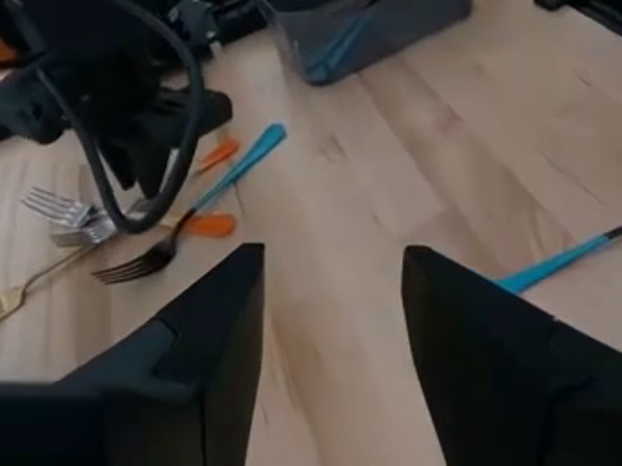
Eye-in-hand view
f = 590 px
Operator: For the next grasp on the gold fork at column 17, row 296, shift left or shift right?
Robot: left
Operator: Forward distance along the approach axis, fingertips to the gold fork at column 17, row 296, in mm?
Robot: 301
